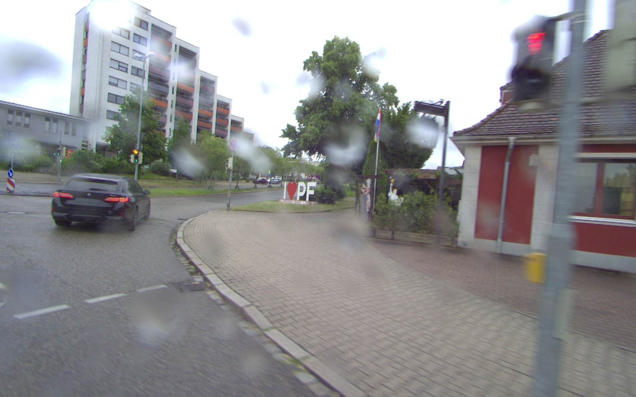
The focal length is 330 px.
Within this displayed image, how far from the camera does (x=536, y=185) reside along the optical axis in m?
9.15

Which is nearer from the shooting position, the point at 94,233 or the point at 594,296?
the point at 594,296

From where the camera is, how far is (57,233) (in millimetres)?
8021

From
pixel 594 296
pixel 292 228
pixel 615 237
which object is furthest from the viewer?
pixel 292 228

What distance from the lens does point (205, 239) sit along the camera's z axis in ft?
29.8

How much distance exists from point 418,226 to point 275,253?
4.99 meters

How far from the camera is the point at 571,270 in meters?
2.12

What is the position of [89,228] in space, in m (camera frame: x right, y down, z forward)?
(-6.67, 0.58, 9.50)

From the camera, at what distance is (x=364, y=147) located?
64.3ft

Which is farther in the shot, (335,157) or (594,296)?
(335,157)

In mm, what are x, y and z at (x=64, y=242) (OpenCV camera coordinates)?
(-5672, 759, 7279)

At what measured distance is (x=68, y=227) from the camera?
30.0 feet

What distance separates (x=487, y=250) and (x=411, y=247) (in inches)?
90.5

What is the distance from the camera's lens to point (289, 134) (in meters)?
31.5

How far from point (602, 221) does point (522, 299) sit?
520 cm

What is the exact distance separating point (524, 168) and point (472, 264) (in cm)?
358

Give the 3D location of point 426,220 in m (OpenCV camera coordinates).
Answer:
(3.38, 0.38, 10.33)

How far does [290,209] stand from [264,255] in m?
12.8

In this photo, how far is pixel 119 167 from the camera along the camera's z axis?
43844 millimetres

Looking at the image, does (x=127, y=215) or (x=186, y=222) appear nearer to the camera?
(x=127, y=215)

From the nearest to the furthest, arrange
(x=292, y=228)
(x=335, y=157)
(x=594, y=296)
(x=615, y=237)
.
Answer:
(x=594, y=296)
(x=615, y=237)
(x=292, y=228)
(x=335, y=157)

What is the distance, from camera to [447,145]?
975 centimetres

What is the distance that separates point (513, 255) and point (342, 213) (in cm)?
1252
